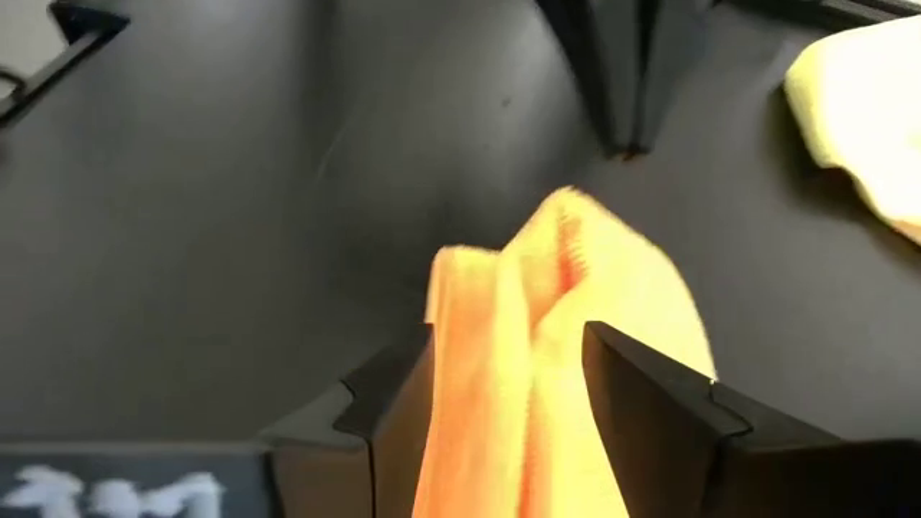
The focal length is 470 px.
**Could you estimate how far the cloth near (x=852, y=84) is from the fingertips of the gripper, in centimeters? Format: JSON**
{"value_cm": 34.3}

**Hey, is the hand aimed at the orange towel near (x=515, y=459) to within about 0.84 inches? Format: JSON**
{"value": false}

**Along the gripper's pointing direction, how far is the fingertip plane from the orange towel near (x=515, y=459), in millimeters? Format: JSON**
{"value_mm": 9}

